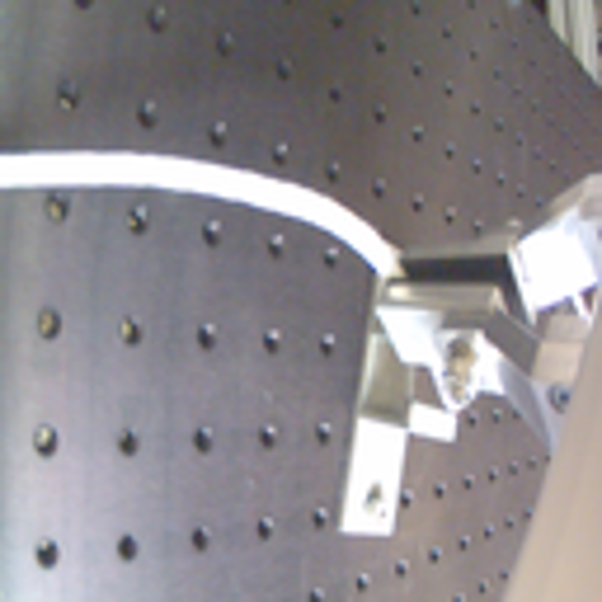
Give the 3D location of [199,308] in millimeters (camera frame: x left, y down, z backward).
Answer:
(30, 1, -153)

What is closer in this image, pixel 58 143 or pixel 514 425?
pixel 58 143

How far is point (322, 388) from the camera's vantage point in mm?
182

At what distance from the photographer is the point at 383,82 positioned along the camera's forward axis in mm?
204

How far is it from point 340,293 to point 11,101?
0.404 feet

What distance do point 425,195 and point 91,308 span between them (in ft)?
0.491

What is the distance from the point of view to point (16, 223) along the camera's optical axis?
0.393 ft

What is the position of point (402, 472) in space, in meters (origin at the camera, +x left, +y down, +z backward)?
(-0.045, 0.054, -0.208)

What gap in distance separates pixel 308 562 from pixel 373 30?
16.5cm

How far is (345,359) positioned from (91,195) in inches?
4.04

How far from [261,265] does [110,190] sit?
2.11 inches

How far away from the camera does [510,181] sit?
26.8cm

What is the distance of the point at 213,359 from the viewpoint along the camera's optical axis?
0.511ft

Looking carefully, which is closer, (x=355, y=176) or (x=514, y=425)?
(x=355, y=176)

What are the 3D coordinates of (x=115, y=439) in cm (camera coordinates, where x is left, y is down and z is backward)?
(5.3, 2.9, -13.6)

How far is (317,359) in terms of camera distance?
0.181 m

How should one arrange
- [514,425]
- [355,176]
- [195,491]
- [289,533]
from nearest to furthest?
[195,491] → [289,533] → [355,176] → [514,425]

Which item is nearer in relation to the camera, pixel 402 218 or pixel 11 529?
pixel 11 529

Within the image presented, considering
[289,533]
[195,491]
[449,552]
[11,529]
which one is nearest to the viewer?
[11,529]

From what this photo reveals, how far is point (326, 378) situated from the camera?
0.183 meters

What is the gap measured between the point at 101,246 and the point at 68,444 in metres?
0.043

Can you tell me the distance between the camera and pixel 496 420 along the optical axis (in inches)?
10.13

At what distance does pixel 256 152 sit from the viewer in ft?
0.545
